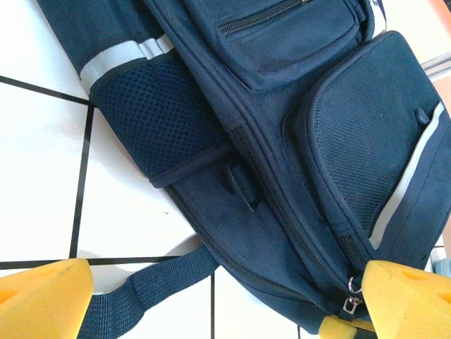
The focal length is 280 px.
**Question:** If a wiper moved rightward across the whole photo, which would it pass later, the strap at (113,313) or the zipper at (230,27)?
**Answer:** the zipper

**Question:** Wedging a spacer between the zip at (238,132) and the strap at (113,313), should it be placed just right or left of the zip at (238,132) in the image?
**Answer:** left

